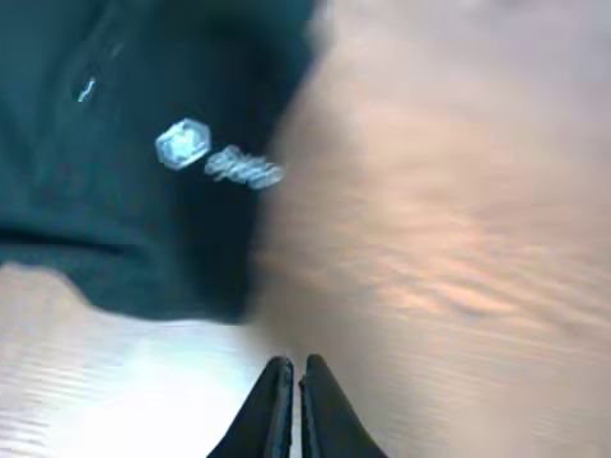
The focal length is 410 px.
The segment joining the small white logo at pixel (183, 144) and the spot at pixel (115, 276) has a length of 9 centimeters.
The estimated depth of the small white logo at pixel (183, 144) from the camera is 24 centimeters.
The distance from the camera to the spot at pixel (596, 187) is 33 centimeters.
Seen from the camera, the spot at pixel (425, 350) lies at a depth of 28 centimeters.
The depth at the spot at pixel (176, 79) is 24 centimeters.
